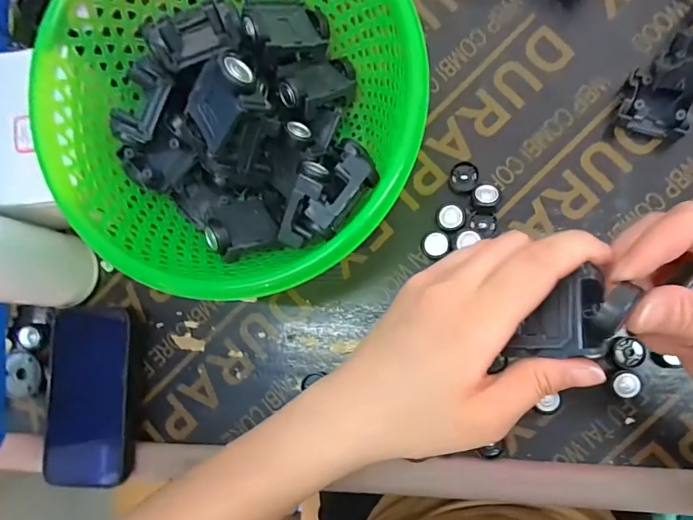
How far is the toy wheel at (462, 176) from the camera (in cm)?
35.0
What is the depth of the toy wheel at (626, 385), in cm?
33.1
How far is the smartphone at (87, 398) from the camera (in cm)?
36.7
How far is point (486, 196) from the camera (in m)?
0.338
